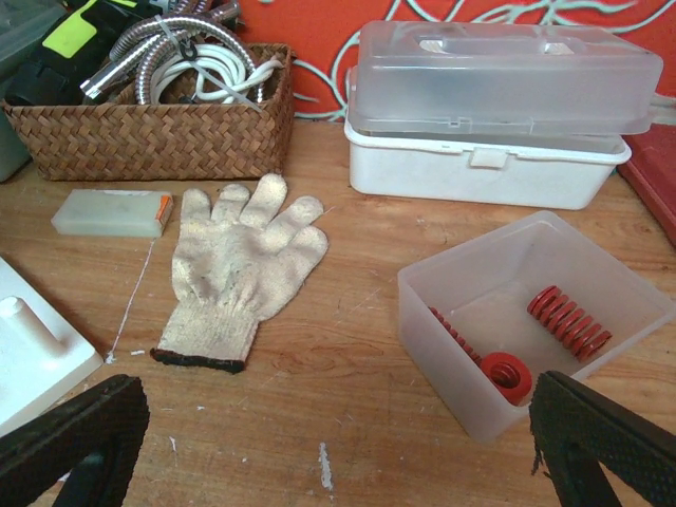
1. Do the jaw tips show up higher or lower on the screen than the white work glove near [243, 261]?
Lower.
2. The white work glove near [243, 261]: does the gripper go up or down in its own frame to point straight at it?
Down.
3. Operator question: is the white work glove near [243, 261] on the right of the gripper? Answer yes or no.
No.
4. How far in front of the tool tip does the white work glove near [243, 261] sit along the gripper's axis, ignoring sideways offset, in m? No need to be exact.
0.22 m.
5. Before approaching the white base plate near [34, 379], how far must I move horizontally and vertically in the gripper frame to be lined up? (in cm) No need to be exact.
Left: 20 cm; down: 12 cm.
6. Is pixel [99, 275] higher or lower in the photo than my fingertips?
Higher.
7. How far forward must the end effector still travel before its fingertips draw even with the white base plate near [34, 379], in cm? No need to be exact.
13 cm.
